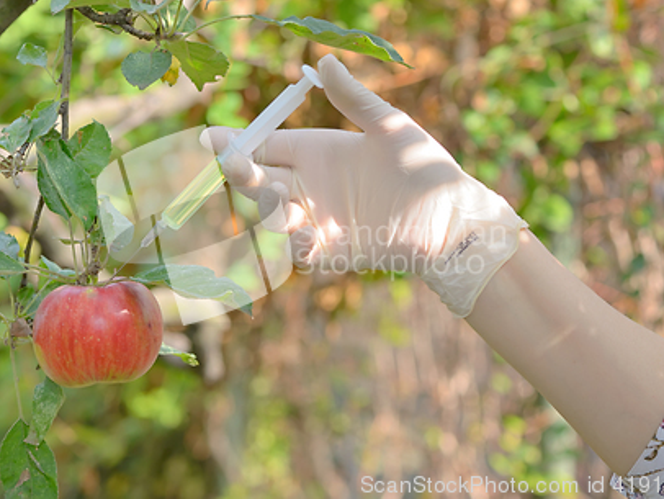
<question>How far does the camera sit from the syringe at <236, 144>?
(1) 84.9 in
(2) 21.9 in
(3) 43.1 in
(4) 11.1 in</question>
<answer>2</answer>
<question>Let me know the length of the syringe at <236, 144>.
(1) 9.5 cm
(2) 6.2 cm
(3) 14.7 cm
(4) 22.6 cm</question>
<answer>3</answer>
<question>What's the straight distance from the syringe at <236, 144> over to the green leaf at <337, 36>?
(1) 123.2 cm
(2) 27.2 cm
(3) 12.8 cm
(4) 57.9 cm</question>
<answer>3</answer>
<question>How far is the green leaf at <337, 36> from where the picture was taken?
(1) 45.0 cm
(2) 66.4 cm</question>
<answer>1</answer>
